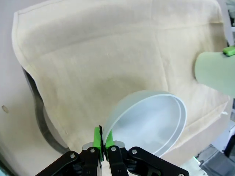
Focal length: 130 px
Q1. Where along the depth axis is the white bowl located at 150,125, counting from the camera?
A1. About 6.5 in.

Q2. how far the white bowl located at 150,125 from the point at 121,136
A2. About 1.6 in.

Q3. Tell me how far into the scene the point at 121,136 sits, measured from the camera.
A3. About 6.3 in.

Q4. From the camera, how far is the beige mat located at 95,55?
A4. About 7.4 in.

